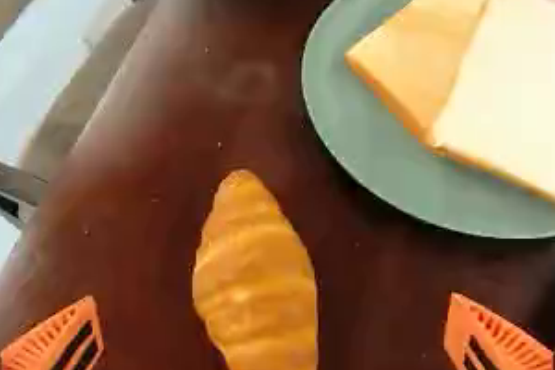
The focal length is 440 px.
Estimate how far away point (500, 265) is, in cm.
27.8
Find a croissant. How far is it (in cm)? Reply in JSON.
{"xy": [252, 271], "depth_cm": 23.1}
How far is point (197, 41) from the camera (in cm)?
36.7
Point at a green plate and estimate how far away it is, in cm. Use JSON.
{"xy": [430, 187], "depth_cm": 29.8}
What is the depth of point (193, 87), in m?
0.345
